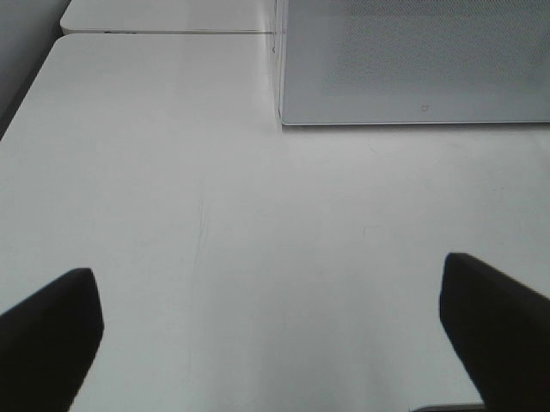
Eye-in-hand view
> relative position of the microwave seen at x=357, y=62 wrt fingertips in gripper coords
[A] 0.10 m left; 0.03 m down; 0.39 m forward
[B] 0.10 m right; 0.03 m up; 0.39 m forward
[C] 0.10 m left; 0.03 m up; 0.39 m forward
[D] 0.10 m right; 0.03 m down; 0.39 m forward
[B] 0.10 m right; 0.03 m up; 0.39 m forward
